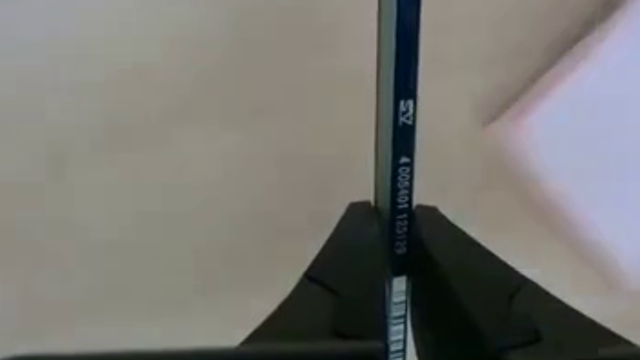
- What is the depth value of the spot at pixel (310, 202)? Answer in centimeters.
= 17.9
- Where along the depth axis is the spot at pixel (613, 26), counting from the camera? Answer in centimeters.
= 16.6
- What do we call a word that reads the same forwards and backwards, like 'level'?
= A word like that is called a palindrome.
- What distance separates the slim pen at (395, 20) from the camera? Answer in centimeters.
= 9.3
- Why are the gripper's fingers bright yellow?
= They aren't yellow; they're black.
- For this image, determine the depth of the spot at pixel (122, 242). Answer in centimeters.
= 17.6
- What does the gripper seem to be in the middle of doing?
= It seems to be picking up or moving a thin writing tool.
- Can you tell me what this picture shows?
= Black gripper fingers are holding a slim, dark blue pencil-like stick with white printing above a pale tan surface, with a whitish-pink object off to the right.
